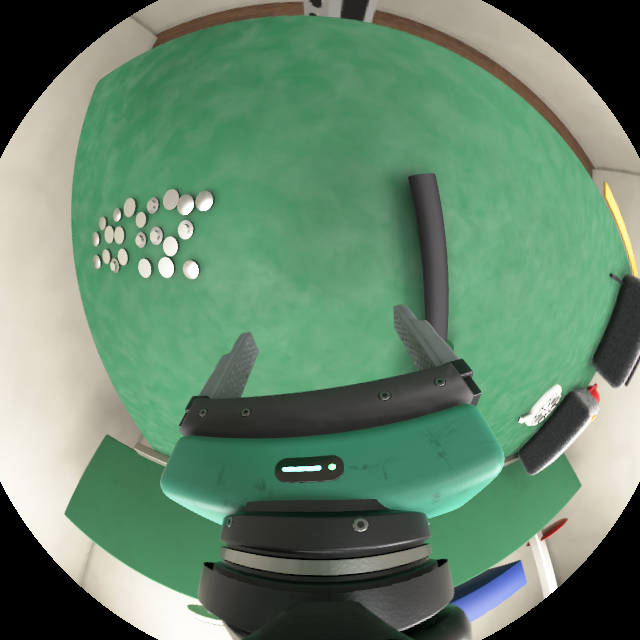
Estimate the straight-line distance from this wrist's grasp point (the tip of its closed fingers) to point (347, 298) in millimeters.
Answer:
114

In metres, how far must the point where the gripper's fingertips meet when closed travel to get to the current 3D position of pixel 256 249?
0.142

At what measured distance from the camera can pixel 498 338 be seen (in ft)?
0.981

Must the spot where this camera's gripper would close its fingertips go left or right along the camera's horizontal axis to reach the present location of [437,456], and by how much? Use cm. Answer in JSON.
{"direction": "right", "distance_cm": 2.9}

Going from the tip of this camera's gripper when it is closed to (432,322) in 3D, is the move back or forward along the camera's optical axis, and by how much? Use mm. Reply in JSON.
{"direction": "forward", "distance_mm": 78}

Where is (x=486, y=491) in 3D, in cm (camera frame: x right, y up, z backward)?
(81.7, -84.2, -58.8)

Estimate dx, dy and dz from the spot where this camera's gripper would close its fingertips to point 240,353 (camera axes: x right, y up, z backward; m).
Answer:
(-0.056, -0.015, 0.025)

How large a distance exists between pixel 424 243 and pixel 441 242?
1.9 cm

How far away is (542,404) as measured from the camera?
0.399m

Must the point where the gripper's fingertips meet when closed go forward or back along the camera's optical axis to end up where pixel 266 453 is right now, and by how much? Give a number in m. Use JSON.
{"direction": "back", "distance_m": 0.110}

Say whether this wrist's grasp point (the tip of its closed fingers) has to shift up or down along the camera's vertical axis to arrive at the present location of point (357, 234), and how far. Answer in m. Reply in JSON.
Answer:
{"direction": "up", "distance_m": 0.106}

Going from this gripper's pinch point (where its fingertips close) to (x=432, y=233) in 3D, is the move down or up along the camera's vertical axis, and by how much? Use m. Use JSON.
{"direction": "up", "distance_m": 0.099}

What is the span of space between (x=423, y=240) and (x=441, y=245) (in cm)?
2.1

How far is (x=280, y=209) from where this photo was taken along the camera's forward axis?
0.219 meters

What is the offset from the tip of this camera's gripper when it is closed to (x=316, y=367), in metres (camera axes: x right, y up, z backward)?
(-0.007, -0.063, -0.153)

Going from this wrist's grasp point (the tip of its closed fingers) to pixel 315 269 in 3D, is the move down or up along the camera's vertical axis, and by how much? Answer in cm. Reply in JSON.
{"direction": "up", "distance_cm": 6.8}

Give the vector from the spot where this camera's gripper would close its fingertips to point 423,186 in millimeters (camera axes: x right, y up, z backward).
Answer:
(104, 144, -9)

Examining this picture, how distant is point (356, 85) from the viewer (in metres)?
0.143

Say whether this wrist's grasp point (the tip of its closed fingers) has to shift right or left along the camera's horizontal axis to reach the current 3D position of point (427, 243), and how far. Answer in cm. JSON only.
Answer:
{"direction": "right", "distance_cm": 11.4}

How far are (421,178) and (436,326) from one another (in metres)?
0.173
